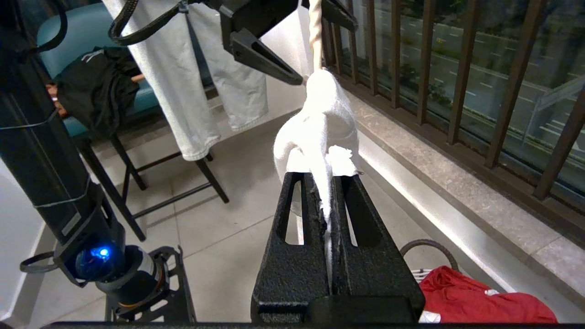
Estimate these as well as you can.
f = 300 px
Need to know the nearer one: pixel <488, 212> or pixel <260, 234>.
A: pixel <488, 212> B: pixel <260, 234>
A
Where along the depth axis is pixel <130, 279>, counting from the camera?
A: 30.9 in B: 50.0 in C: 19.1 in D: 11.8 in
C
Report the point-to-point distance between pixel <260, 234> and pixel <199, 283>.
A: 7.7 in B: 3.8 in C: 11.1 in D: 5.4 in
C
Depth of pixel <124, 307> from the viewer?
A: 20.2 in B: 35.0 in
A
